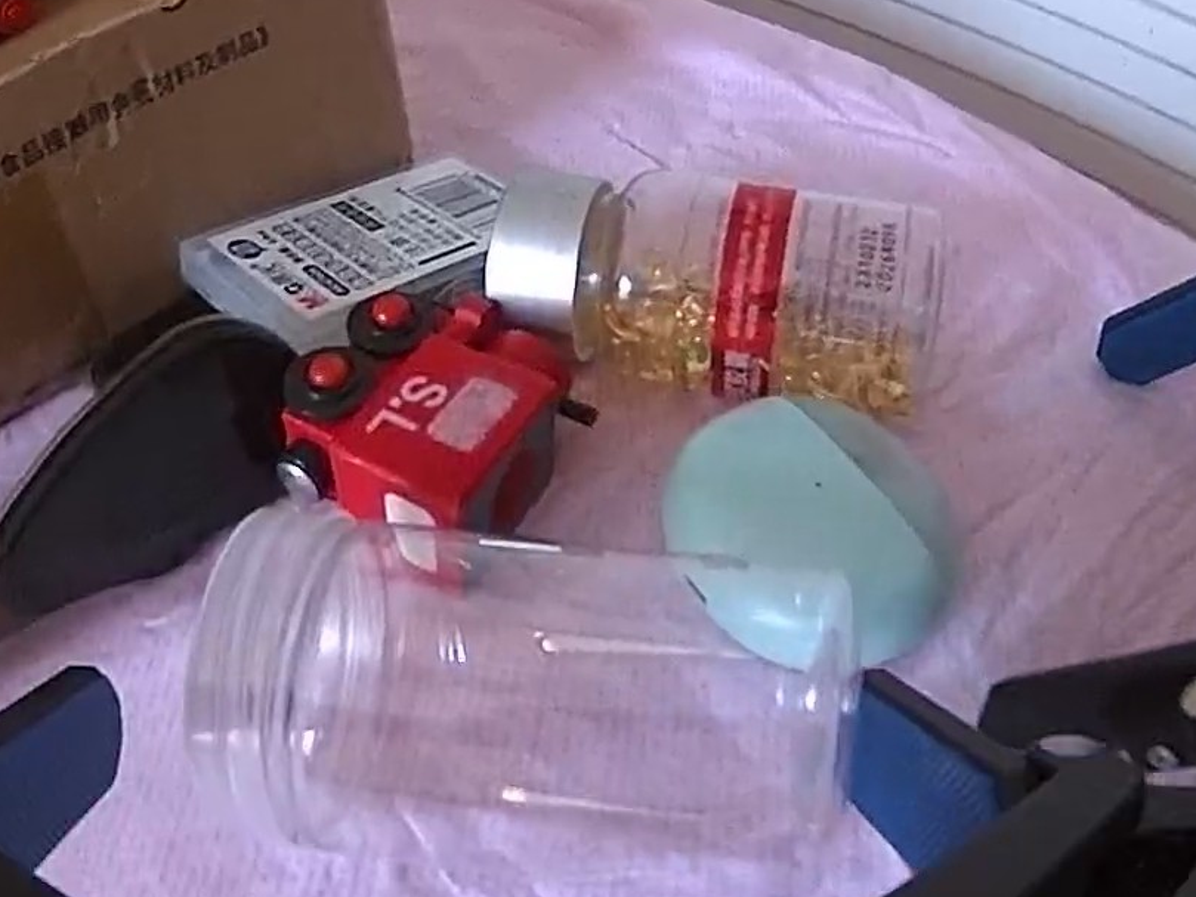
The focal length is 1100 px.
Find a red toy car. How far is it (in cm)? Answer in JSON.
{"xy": [429, 421], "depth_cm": 20.0}
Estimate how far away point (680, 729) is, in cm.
12.1
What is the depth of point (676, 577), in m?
0.131
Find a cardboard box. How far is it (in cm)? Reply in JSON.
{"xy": [198, 76], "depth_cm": 23.7}
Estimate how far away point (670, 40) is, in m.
0.346
